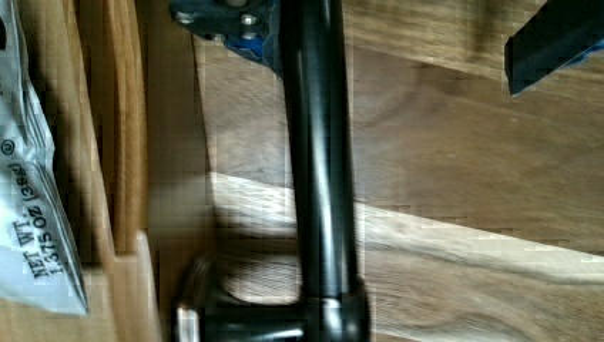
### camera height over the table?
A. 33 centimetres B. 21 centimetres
B.

